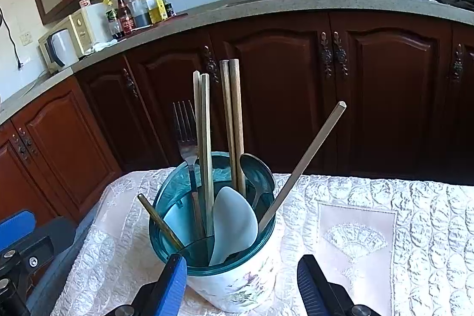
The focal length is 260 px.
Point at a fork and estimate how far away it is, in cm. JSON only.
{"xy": [184, 116], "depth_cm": 25.0}
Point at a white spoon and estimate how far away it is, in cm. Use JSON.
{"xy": [236, 231], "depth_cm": 22.3}
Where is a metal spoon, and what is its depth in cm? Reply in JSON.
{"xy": [255, 170], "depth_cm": 23.0}
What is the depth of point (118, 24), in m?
1.071
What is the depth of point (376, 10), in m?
0.536
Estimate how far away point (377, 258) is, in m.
0.277
